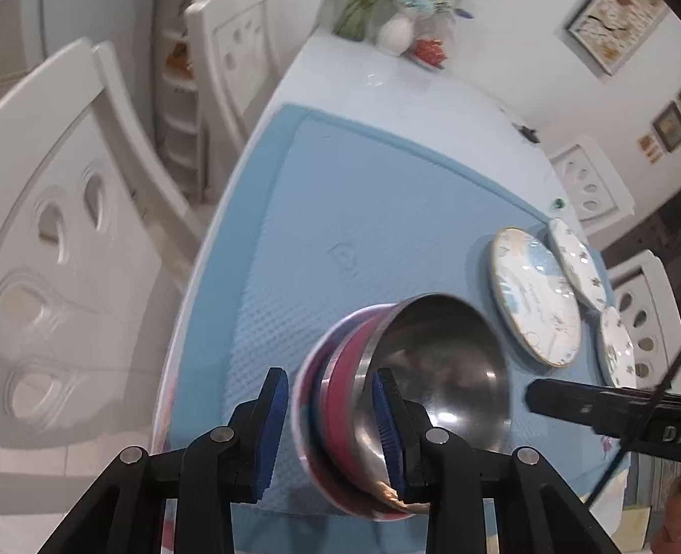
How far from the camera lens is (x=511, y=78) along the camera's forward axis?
0.768 m

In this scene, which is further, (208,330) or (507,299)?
(507,299)

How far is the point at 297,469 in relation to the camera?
0.612 feet

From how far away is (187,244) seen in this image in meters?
0.386

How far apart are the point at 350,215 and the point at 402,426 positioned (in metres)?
0.258

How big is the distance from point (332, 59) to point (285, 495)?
732 millimetres

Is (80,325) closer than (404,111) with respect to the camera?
Yes

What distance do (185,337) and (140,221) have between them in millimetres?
168

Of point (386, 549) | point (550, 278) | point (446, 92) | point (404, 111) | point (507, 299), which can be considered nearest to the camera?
point (386, 549)

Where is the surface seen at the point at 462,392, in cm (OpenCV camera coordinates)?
(7.9, 7.2, 17.6)

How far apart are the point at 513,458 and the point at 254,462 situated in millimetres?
70

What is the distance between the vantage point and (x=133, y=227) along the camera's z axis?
0.886 feet

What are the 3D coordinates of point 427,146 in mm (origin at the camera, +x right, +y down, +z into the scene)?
(144, -215, 465)

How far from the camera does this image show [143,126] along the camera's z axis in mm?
909

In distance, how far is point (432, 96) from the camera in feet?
2.024

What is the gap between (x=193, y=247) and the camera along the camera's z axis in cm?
39.3

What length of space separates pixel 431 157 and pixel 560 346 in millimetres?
326

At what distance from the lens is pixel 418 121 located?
1.662ft

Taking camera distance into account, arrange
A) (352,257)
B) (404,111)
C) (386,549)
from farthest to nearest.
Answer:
(404,111)
(352,257)
(386,549)

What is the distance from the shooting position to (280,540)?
0.510 ft

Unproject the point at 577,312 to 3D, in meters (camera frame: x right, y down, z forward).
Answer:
(0.358, 0.045, 0.361)

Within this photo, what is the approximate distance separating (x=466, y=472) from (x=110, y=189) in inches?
12.89

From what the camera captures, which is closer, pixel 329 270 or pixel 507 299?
pixel 329 270
